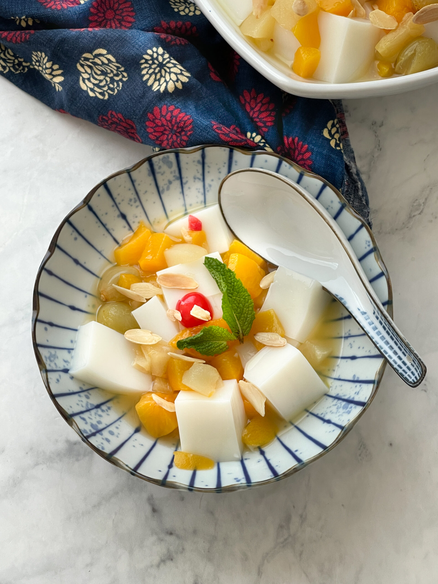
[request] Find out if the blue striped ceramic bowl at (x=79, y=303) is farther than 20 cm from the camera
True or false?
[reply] true
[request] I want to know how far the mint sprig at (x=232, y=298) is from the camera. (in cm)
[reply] about 29.7 cm
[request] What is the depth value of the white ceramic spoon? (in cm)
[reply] about 31.3 cm
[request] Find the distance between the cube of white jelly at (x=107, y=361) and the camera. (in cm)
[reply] about 30.4 cm
